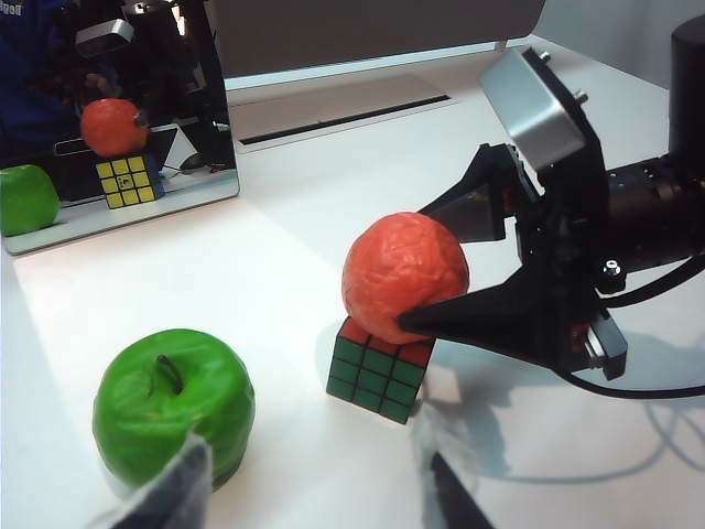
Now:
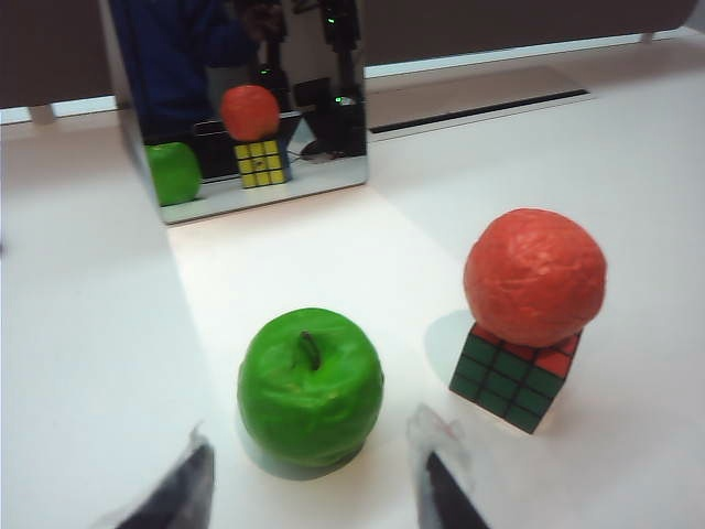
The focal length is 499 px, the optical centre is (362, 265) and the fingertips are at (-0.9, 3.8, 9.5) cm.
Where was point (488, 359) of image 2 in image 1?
[357, 358]
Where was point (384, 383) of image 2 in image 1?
[255, 396]
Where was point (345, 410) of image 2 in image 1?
[210, 430]
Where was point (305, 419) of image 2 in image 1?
[166, 446]
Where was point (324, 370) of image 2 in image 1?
[187, 392]
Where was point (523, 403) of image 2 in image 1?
[394, 396]
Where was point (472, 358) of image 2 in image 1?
[342, 359]
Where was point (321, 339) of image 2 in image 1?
[182, 361]
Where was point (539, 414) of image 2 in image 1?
[408, 405]
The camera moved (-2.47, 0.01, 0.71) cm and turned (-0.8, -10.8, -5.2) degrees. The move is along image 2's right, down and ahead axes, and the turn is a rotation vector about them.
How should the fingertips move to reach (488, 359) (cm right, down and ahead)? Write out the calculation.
In image 1: (357, 358)
Lens distortion: small
Without the rotation = (357, 358) rotated by (0.8, 10.8, 5.2) degrees = (443, 356)
Parallax in x = 443 - 488 = -45 px
Pixels from centre = 443 - 362 = 81 px
Depth = (focal length * move right - pixels from centre * move ahead) / parallax = (499 * (-2.47) - 81 * 0.71) / (-45) = (-1232.53 - 57.51) / (-45) = -1290.04 / (-45) = 28.7 cm
Right of the camera = (x - centre x) * depth / focal length = (488 - 362) * 28.7 / 499 = 7.2 cm
Down from the camera = (y - centre y) * depth / focal length = (359 - 265) * 28.7 / 499 = 5.4 cm
From the fingertips = (right, down, depth) - fingertips = (7.2, 5.4, 28.7) - (-0.9, 3.8, 9.5) = (8.1, 1.6, 19.2) cm
Between the fingers? no
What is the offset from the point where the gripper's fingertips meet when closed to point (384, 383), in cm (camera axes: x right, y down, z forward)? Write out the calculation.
In image 1: (255, 396)
Lens distortion: small
Without the rotation = (255, 396) rotated by (0.8, 10.8, 5.2) degrees = (340, 380)
Parallax in x = 340 - 384 = -44 px
Pixels from centre = 340 - 362 = -22 px
Depth = (focal length * move right - pixels from centre * move ahead) / parallax = (499 * (-2.47) - (-22) * 0.71) / (-44) = (-1232.53 - (-15.62)) / (-44) = -1216.91 / (-44) = 27.7 cm
Right of the camera = (x - centre x) * depth / focal length = (384 - 362) * 27.7 / 499 = 1.2 cm
Down from the camera = (y - centre y) * depth / focal length = (383 - 265) * 27.7 / 499 = 6.6 cm
From the fingertips = (right, down, depth) - fingertips = (1.2, 6.6, 27.7) - (-0.9, 3.8, 9.5) = (2.1, 2.8, 18.2) cm
Between the fingers? no
